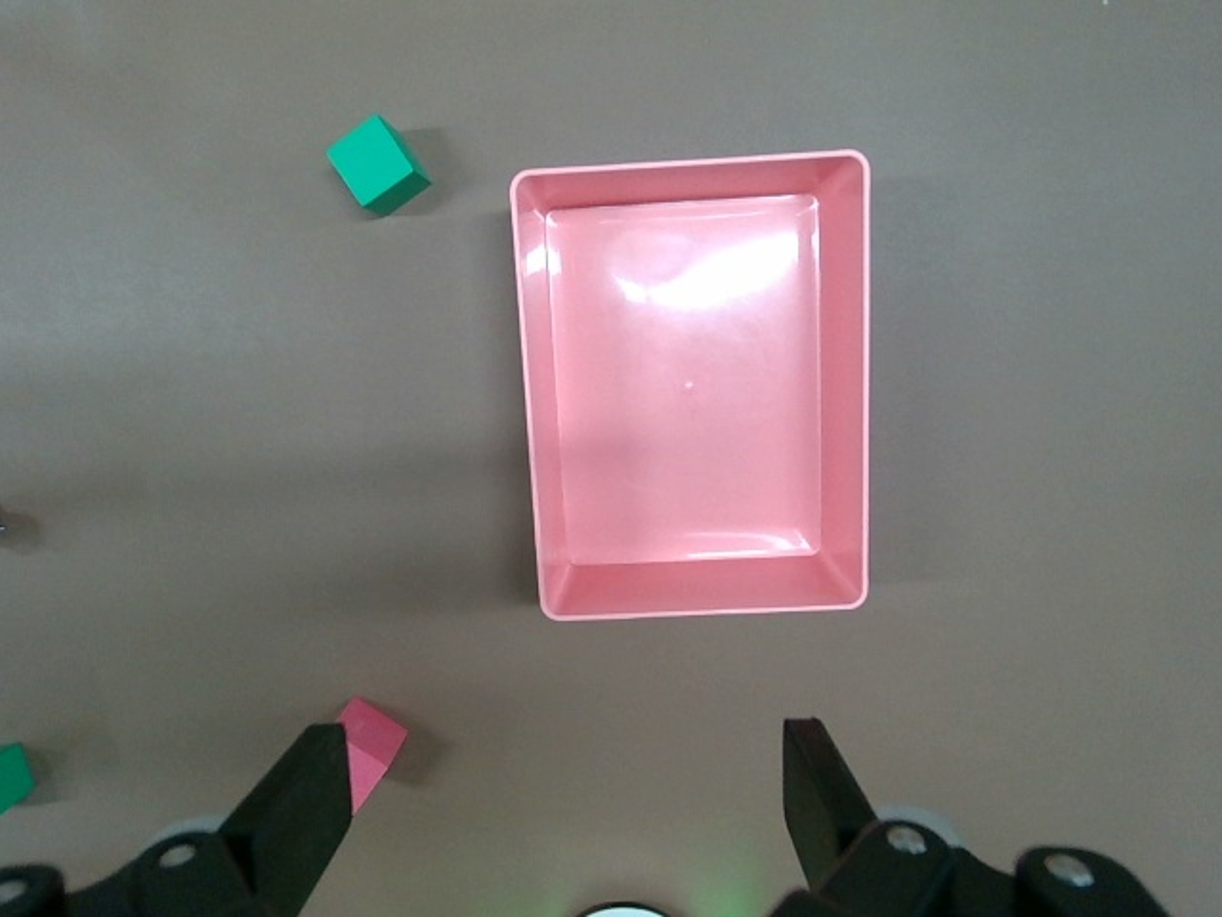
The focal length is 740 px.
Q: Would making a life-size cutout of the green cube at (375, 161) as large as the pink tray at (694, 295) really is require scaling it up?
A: yes
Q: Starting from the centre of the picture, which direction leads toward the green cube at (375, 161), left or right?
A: left
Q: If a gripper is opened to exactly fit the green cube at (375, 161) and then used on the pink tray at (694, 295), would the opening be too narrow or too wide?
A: too narrow
